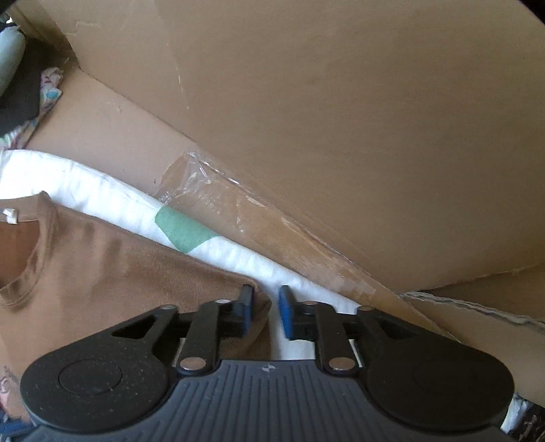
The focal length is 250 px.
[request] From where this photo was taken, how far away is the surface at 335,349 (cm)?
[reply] 6.1 cm
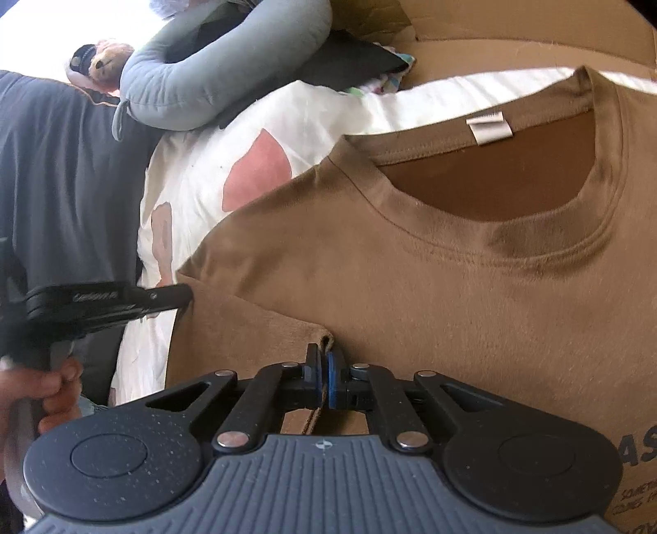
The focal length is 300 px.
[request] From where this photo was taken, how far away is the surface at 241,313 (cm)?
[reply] 20.4 cm
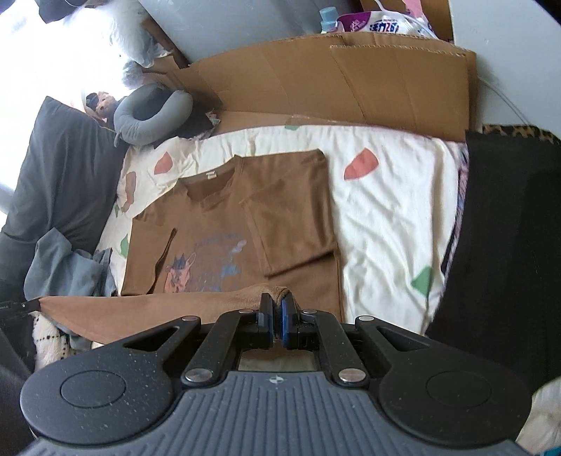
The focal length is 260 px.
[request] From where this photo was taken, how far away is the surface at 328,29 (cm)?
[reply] 44.6 cm
